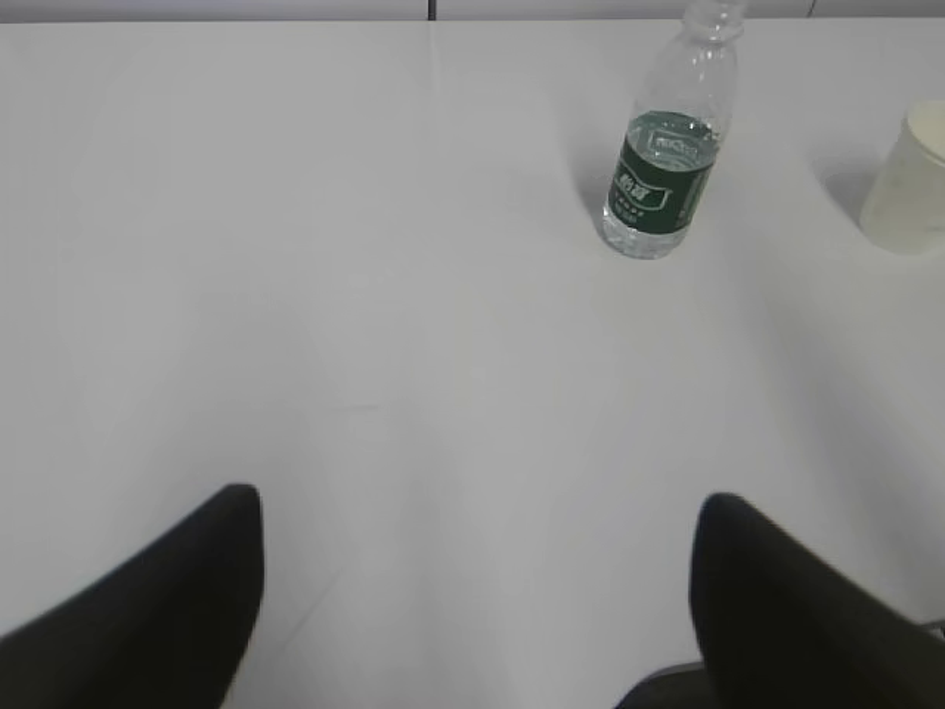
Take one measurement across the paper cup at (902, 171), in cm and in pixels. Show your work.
Physical size ≈ 9.4 cm
Opposite edges: (902, 123), (902, 253)
Apparent size = 253 - 123 = 130 px
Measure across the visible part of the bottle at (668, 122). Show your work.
Physical size ≈ 5.5 cm
Opposite edges: (634, 112), (723, 139)
Apparent size = √((723 - 634)² + (139 - 112)²) = 93 px
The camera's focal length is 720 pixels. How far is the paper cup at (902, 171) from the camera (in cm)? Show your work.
Distance = focal length × physical size / apparent size = 720 × 9.4 / 130 = 52.1 cm
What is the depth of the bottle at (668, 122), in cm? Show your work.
Distance = focal length × physical size / apparent size = 720 × 5.5 / 93 = 42.6 cm
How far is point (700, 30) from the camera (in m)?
0.399
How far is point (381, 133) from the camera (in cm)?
57.8
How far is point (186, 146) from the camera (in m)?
0.551
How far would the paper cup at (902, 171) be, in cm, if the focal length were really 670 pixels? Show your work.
Distance = focal length × physical size / apparent size = 670 × 9.4 / 130 = 48.4 cm
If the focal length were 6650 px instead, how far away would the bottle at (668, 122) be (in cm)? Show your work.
Distance = focal length × physical size / apparent size = 6650 × 5.5 / 93 = 393.3 cm
